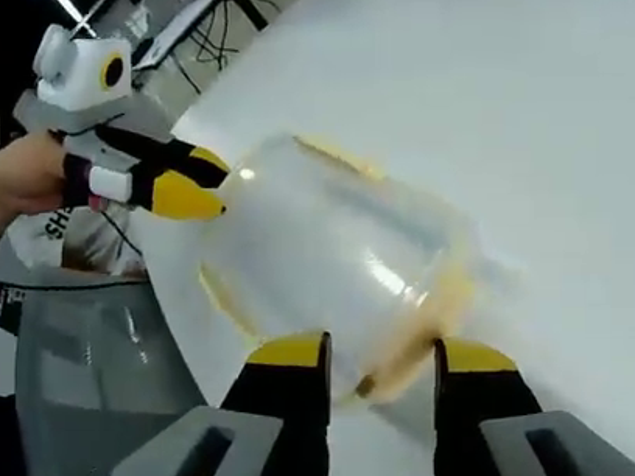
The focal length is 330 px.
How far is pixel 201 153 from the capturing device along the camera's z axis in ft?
0.822

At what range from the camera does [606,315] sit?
125 millimetres

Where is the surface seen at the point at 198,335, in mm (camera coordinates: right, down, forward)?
(-120, 98, 305)

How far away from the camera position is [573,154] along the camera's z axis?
0.169 meters

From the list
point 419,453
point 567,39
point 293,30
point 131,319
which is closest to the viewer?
point 419,453

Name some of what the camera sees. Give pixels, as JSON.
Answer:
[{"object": "container", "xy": [338, 251]}]

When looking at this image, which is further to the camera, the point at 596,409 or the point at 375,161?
the point at 375,161

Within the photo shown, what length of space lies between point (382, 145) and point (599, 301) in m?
0.211

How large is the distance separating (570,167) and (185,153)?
286mm

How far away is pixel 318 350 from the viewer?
10.0 cm

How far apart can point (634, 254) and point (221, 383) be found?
320mm

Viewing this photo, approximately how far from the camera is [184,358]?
1.000 feet

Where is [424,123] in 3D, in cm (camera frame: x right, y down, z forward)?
(8.9, -9.7, 25.7)

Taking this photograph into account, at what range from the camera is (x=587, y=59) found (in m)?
0.181

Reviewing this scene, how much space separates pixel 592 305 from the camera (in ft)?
0.436

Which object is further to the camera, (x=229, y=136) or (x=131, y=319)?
(x=229, y=136)

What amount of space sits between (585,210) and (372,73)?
0.877 feet

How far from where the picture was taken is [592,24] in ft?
0.613
